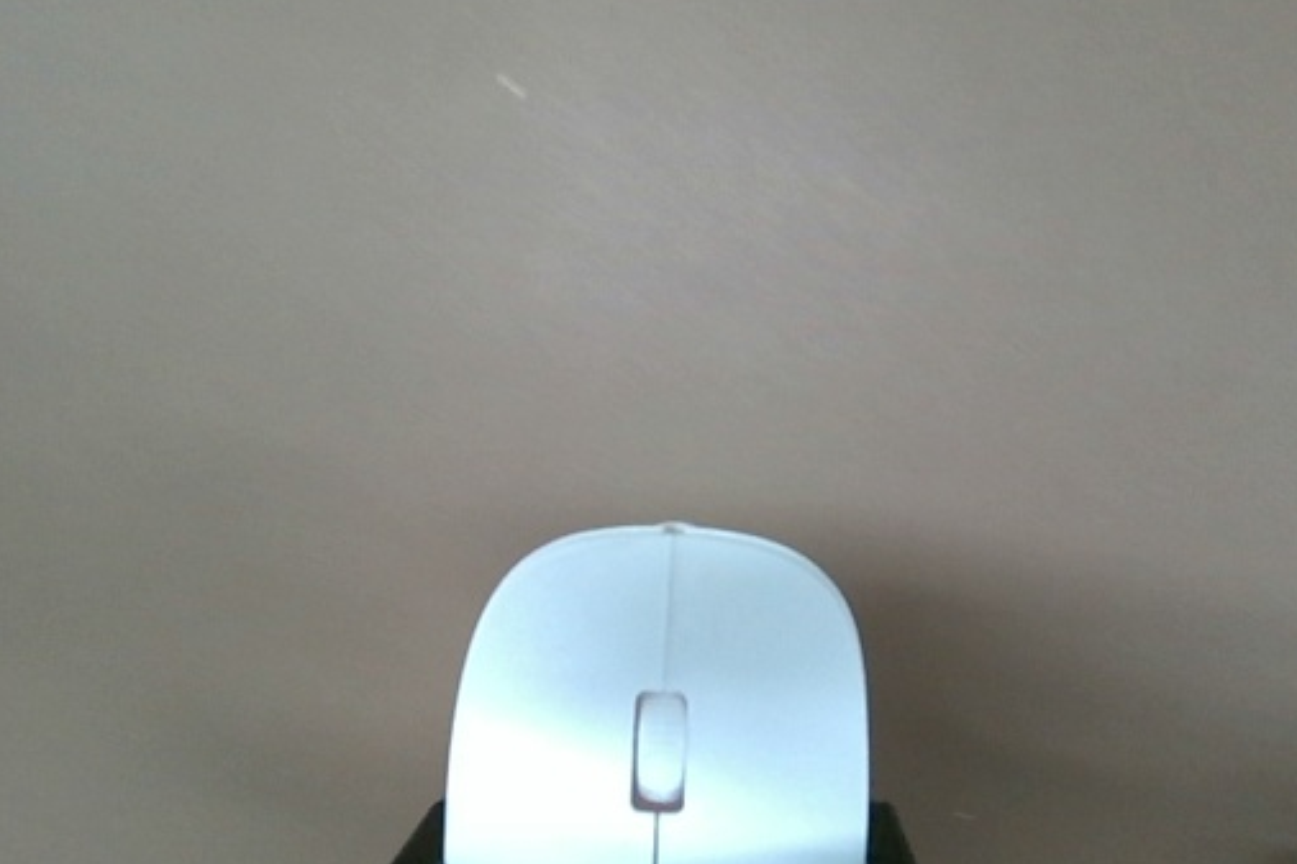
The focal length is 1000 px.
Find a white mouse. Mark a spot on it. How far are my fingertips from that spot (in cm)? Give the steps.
Where the fingertips would meet: pixel (660, 850), depth ≈ 16.4 cm
White mouse: pixel (654, 842), depth ≈ 12.6 cm
Ahead = object depth - fingertip depth = 12.6 - 16.4 = -3.8 cm
Right of the fingertips ≈ 0.2 cm
Down from the fingertips ≈ -1.6 cm
Straight-line distance = sqrt(ahead^2 + right^2 + down^2) = sqrt((-3.8)^2 + 0.2^2 + (-1.6)^2) = 4.1 cm
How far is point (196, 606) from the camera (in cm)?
31.3
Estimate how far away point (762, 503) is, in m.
0.295
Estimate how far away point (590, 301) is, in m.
0.291
